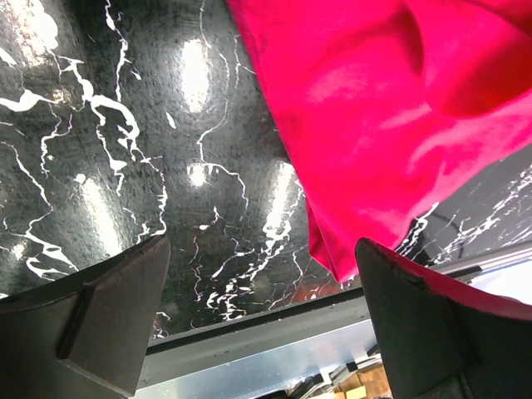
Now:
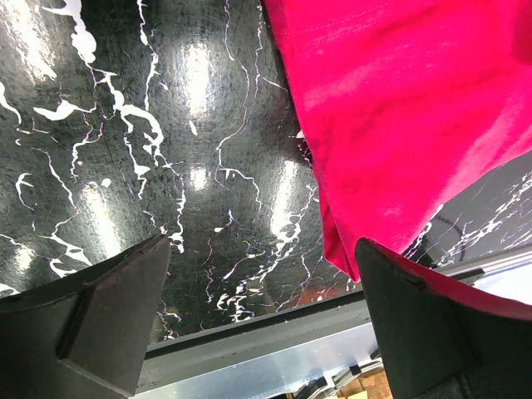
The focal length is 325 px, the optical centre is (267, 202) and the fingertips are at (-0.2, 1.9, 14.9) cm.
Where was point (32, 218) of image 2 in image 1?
[2, 215]
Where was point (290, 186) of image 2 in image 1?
[277, 182]
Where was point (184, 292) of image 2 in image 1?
[172, 290]
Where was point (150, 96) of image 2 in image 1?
[121, 86]
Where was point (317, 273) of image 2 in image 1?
[309, 271]
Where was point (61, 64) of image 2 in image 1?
[20, 50]
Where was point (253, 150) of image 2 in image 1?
[237, 144]
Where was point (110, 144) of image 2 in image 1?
[82, 137]
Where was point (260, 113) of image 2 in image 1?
[242, 105]
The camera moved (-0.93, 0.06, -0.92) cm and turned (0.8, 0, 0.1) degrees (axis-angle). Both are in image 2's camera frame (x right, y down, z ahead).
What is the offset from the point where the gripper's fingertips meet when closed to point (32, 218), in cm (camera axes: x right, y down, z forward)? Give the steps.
In image 1: (2, 215)
Lens distortion: small
Corrected for the turn = (2, 215) rotated by (-0.8, 0, -0.1) degrees = (2, 220)
Shift in x = 2 - 32 = -30 px
Pixels from centre = 2 - 267 = -265 px
Depth = (focal length * move right - pixels from centre * move ahead) / shift = (325 * (-0.93) - (-265) * (-0.92)) / (-30) = (-302.25 - 243.8) / (-30) = -546.05 / (-30) = 18.2 cm
Right of the camera: about -13.4 cm
Down from the camera: about 0.9 cm
Offset = (right, down, depth) - fingertips = (-13.4, 0.9, 18.2) - (-0.2, 1.9, 14.9) = (-13.2, -1.0, 3.3) cm
Is that point where the fingertips would close? no
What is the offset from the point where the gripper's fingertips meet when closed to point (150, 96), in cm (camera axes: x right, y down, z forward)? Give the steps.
In image 1: (121, 86)
Lens distortion: small
Corrected for the turn = (121, 86) rotated by (-0.8, 0, -0.1) degrees = (122, 91)
Shift in x = 122 - 150 = -28 px
Pixels from centre = 122 - 267 = -145 px
Depth = (focal length * move right - pixels from centre * move ahead) / shift = (325 * (-0.93) - (-145) * (-0.92)) / (-28) = (-302.25 - 133.4) / (-28) = -435.65 / (-28) = 15.6 cm
Right of the camera = (x - centre x) * depth / focal length = (150 - 267) * 15.6 / 325 = -5.6 cm
Down from the camera = (y - centre y) * depth / focal length = (96 - 202) * 15.6 / 325 = -5.1 cm
Offset = (right, down, depth) - fingertips = (-5.6, -5.1, 15.6) - (-0.2, 1.9, 14.9) = (-5.4, -7.0, 0.7) cm
Is that point where the fingertips would close? no
